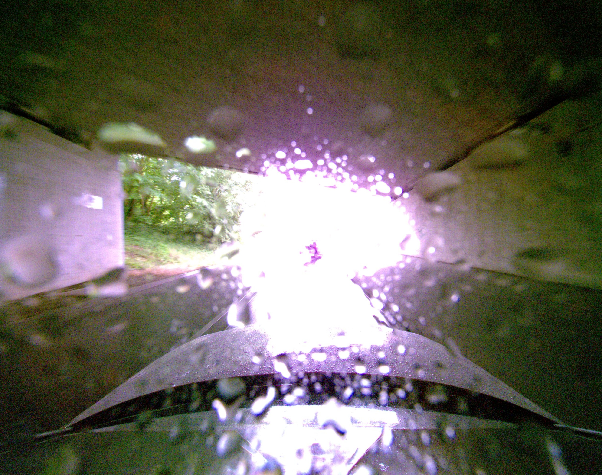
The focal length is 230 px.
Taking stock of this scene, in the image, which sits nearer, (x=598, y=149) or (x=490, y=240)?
(x=598, y=149)

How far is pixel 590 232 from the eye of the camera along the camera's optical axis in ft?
16.7

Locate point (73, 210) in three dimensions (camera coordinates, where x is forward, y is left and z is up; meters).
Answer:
(7.34, 7.54, 0.84)

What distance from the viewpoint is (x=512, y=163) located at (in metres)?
6.97

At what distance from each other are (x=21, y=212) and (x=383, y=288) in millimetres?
9808

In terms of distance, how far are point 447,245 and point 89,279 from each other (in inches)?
561

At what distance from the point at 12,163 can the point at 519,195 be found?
14.0 metres

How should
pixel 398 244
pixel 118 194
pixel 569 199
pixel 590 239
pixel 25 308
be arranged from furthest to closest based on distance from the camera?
1. pixel 398 244
2. pixel 118 194
3. pixel 569 199
4. pixel 590 239
5. pixel 25 308

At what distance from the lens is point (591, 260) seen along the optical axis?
5.12 m

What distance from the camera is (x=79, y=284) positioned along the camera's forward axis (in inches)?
287

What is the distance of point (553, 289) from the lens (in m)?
5.07

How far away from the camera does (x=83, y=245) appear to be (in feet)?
25.0

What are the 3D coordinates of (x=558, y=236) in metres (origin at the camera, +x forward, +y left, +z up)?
(5.77, -6.49, -0.01)

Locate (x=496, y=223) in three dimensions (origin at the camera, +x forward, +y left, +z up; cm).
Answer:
(760, -646, 42)

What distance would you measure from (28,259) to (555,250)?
14.0 m

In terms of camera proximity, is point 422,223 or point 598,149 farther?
point 422,223

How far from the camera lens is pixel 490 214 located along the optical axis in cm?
788

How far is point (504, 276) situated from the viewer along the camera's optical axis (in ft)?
22.2

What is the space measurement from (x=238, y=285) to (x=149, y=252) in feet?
28.6

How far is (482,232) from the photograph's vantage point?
27.1ft

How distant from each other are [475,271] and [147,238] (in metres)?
16.9

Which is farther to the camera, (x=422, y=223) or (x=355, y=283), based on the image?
(x=422, y=223)

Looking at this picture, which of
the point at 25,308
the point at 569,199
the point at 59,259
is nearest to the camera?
the point at 25,308
